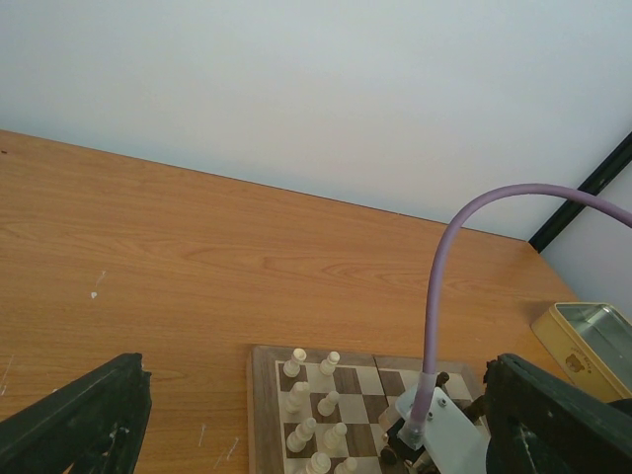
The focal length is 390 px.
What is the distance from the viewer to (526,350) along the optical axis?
0.607 metres

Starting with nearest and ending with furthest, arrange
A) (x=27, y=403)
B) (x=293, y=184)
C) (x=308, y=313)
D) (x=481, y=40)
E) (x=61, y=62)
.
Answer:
(x=27, y=403) → (x=308, y=313) → (x=61, y=62) → (x=481, y=40) → (x=293, y=184)

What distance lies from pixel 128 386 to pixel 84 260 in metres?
0.412

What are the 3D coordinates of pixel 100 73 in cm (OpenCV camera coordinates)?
(-30.9, -23.9, 55.6)

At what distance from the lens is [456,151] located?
2.483ft

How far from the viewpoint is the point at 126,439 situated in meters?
0.084

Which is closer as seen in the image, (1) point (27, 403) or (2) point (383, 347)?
(1) point (27, 403)

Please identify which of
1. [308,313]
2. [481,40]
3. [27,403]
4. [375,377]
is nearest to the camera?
[27,403]

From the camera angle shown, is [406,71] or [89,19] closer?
[89,19]

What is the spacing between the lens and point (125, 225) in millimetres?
497

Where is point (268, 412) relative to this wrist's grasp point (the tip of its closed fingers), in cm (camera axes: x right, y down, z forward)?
(-4.2, 12.5, 25.8)

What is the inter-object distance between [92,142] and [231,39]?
0.282 m

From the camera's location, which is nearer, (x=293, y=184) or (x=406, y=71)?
(x=406, y=71)

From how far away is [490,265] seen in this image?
771mm

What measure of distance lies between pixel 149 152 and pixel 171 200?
14.1 cm

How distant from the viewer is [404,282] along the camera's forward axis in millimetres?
624

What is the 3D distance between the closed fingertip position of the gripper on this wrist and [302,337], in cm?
38.1

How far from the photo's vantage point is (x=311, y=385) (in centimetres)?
38.9

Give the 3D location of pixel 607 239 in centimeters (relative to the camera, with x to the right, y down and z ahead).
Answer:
(63.9, 0.3, 82.7)

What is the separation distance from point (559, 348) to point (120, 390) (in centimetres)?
69.8

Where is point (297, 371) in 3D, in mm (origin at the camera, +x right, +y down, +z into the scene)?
(-15, 135, 390)

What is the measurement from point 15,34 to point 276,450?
604 millimetres

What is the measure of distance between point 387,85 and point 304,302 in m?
0.390

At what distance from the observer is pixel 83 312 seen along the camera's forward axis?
0.386 meters

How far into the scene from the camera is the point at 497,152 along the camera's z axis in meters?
0.776

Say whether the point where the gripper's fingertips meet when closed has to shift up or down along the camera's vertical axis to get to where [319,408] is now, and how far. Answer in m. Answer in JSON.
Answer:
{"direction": "down", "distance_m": 0.128}

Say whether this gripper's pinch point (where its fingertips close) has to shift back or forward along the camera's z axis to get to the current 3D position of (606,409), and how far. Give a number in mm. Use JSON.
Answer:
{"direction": "back", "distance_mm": 32}
